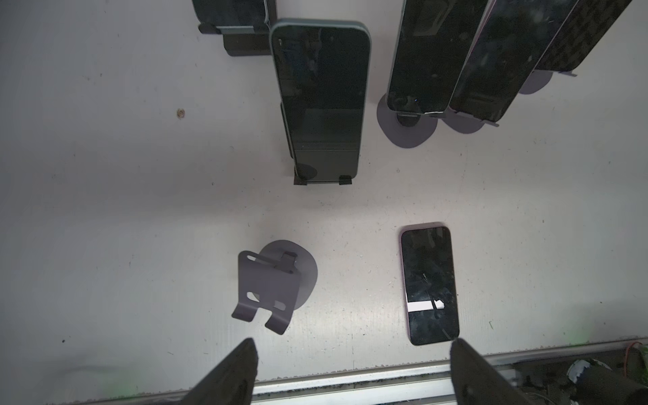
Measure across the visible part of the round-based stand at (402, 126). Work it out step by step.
True size ≈ 8.0 cm
Edges: (376, 114), (428, 138)
Size in the image = sqrt((428 - 376)^2 + (138 - 114)^2) = 57 px
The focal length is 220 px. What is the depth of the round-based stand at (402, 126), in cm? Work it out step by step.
Depth = focal length * true size / size in the image = 220 * 8.0 / 57 = 30.9 cm
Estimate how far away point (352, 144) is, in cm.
24.9
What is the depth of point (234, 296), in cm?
28.9
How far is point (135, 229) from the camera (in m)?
0.282
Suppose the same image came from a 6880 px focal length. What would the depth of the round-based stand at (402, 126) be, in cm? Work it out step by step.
Depth = focal length * true size / size in the image = 6880 * 8.0 / 57 = 965.6 cm
